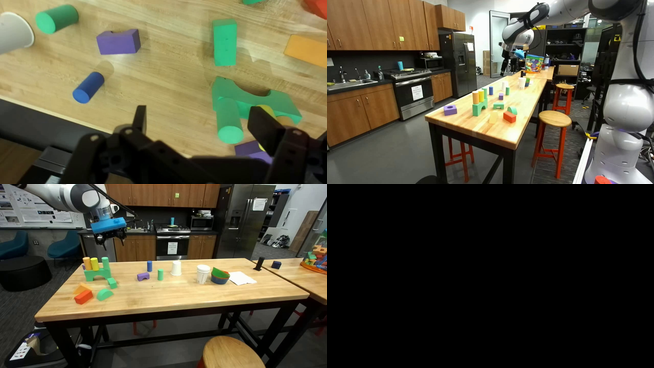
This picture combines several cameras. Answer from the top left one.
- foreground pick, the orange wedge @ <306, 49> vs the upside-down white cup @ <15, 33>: orange wedge
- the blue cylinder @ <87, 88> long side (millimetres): 85
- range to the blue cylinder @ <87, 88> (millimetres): 406
